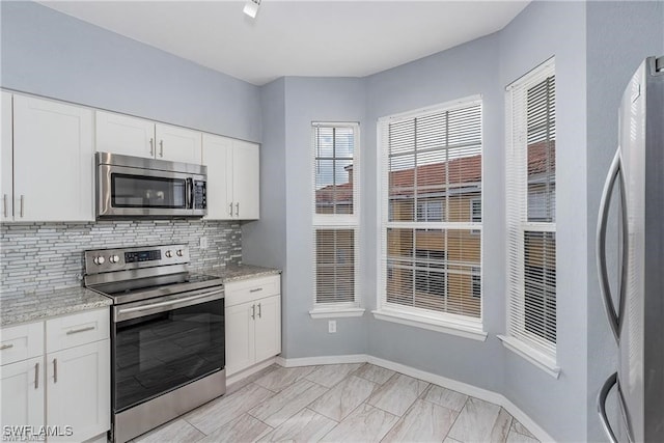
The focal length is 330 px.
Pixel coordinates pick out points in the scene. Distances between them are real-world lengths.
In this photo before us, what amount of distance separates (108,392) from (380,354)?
212cm

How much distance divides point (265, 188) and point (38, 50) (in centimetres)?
184

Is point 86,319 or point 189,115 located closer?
point 86,319

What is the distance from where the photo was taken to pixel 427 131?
2.85 m

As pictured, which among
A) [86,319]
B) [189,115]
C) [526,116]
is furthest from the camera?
[189,115]

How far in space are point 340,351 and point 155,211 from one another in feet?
6.73

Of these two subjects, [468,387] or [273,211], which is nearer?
[468,387]

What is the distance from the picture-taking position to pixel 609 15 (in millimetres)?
1679

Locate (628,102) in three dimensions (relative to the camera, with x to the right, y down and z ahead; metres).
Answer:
(0.94, -0.38, 1.05)

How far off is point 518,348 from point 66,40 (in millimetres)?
3591

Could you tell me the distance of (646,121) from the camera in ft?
2.98

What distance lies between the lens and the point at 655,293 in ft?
2.92

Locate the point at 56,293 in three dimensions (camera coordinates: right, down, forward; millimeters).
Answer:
(-1794, 466, 2160)

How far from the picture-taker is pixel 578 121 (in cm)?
175

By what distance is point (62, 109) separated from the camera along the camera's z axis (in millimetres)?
2096

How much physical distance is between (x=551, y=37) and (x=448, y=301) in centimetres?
195

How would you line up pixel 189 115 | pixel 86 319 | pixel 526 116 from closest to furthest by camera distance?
pixel 86 319, pixel 526 116, pixel 189 115

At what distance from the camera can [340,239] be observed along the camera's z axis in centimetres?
321

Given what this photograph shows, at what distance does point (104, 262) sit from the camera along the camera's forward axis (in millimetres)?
2406

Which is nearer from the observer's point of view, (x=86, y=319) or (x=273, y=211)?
(x=86, y=319)

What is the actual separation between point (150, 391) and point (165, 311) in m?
0.51

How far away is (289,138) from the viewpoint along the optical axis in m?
3.13

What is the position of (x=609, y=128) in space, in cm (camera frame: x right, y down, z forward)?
(140, -47, 168)
